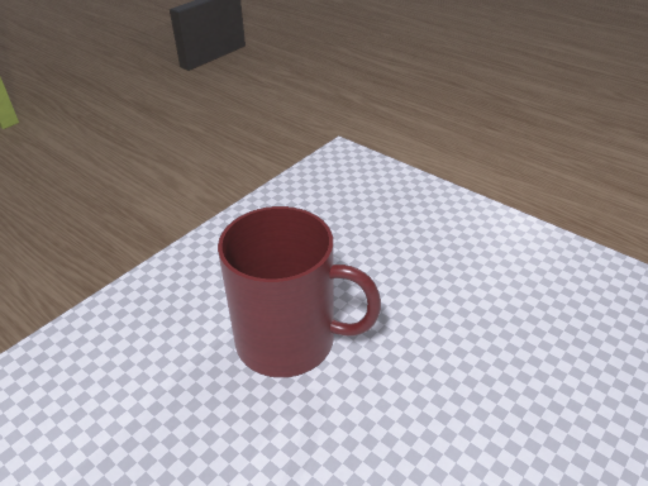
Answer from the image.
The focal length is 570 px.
- distance camera to the mug at pixel (292, 306) (meters): 0.39
- camera range to the spot at pixel (211, 209) (meters): 1.64
- the spot at pixel (110, 301) observed depth (meters): 0.50
- line length the mug at pixel (292, 306) to the spot at pixel (419, 282) (meters): 0.16
- depth at the spot at pixel (485, 100) (meters): 2.12
- camera range to the spot at pixel (419, 162) (meters): 1.81
- depth of the spot at pixel (419, 282) (meters): 0.51
- the spot at pixel (149, 198) depth value (meters): 1.69
